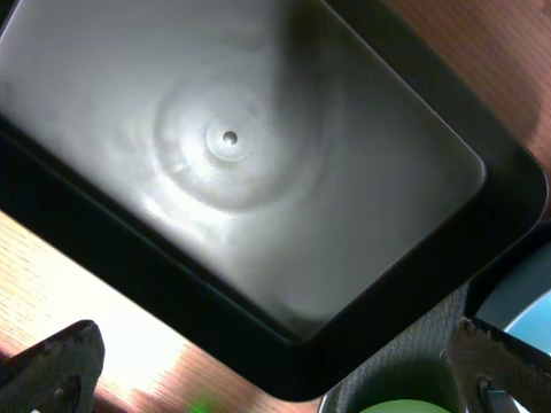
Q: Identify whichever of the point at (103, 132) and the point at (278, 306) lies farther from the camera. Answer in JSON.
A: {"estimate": "point at (278, 306)"}
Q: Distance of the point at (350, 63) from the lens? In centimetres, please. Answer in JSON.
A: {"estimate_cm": 19.3}
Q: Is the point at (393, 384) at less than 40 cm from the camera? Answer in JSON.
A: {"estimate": true}
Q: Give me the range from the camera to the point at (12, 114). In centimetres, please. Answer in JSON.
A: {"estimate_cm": 21.3}
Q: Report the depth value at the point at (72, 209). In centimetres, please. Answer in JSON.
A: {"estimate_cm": 21.9}
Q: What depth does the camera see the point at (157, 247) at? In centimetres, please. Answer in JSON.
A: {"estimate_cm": 23.6}
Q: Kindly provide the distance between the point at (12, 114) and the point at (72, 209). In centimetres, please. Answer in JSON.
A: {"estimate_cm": 6.4}
